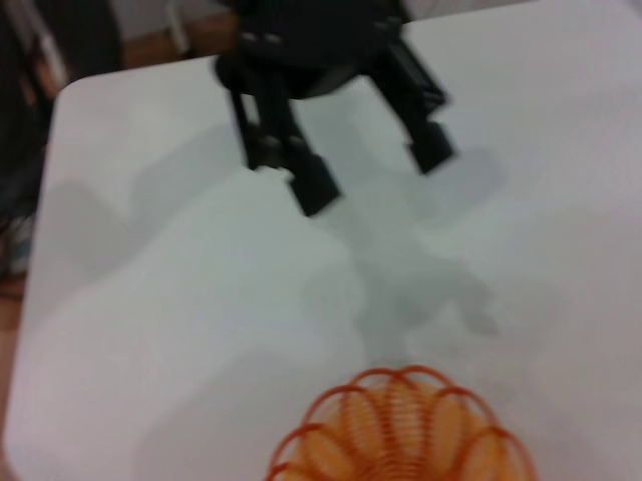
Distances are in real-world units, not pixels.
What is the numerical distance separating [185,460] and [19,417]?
112 mm

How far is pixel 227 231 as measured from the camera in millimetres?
474

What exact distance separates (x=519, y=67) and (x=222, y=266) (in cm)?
35.3

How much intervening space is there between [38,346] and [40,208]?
0.446ft

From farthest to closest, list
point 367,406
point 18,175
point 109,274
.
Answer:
point 18,175 > point 109,274 > point 367,406

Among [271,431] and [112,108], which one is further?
[112,108]

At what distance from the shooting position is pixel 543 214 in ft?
1.54

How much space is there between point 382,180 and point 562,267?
0.507ft

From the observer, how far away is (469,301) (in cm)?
42.3

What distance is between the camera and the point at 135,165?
527 millimetres

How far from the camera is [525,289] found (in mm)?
427

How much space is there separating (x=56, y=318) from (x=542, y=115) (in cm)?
43.1

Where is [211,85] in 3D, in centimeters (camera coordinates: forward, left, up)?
(59.9, 11.4, 15.4)

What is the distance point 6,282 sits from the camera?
1408 millimetres

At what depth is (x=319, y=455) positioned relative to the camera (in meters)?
0.32

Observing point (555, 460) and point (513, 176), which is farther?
point (513, 176)

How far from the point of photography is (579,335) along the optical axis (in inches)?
15.84

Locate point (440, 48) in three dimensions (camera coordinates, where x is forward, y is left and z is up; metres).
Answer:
(0.620, -0.115, 0.197)

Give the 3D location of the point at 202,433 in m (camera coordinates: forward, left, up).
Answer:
(0.369, 0.076, -0.115)

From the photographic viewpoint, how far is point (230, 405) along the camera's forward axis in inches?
14.96

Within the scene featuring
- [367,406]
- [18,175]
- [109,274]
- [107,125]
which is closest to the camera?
[367,406]

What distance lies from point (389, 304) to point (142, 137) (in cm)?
28.2
